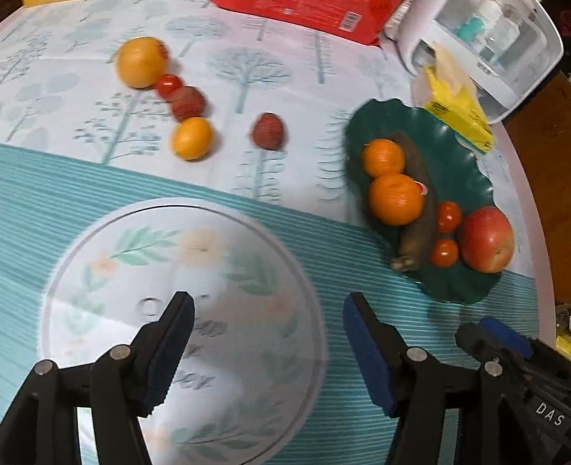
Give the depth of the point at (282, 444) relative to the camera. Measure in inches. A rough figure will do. Close to 6 inches.
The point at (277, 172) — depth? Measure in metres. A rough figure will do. Estimated at 0.23 metres.
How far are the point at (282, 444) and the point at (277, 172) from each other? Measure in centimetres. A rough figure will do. Estimated: 21 centimetres.
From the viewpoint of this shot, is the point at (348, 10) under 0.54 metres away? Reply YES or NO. YES.
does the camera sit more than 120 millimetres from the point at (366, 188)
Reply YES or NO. YES.
